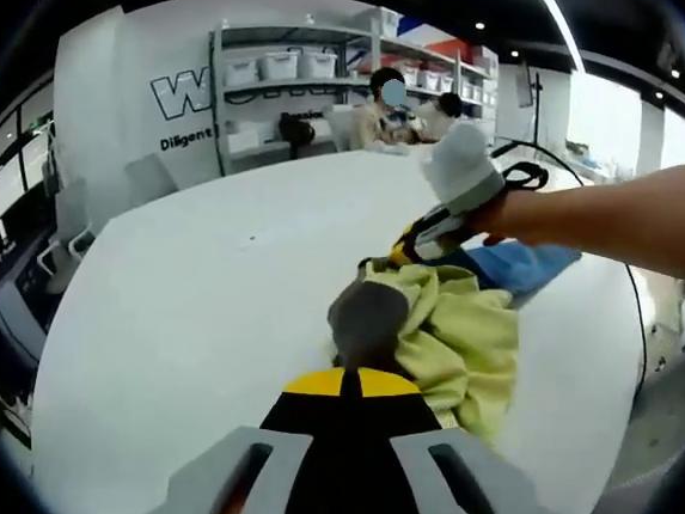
The big white round table seen at (x=189, y=329) vs the grey storage shelves seen at (x=285, y=84), which is nearer the lens? Reply in plain English.
Of the two, the big white round table seen at (x=189, y=329) and the grey storage shelves seen at (x=285, y=84), the one nearest the camera is the big white round table.
Can you tell how far point (x=248, y=197) is from the camera? Reply in plain English.
The photo places point (x=248, y=197) at a depth of 0.62 m.
Find the distance between point (x=279, y=141) and the camera. Reply in plain English.
From the lens, point (x=279, y=141) is about 1.99 m away.
How far does the camera sit from point (x=288, y=54)? Reply in plain English.
Point (x=288, y=54) lies at roughly 1.51 m from the camera.
What's the depth to point (x=202, y=128)? Reply in plain English.
By my estimate, point (x=202, y=128) is 1.95 m from the camera.
How much extra distance from the camera does point (x=417, y=104) have compared with point (x=269, y=354)? Reply in plain English.
With point (x=269, y=354) set to zero depth, point (x=417, y=104) sits at 2.92 m.
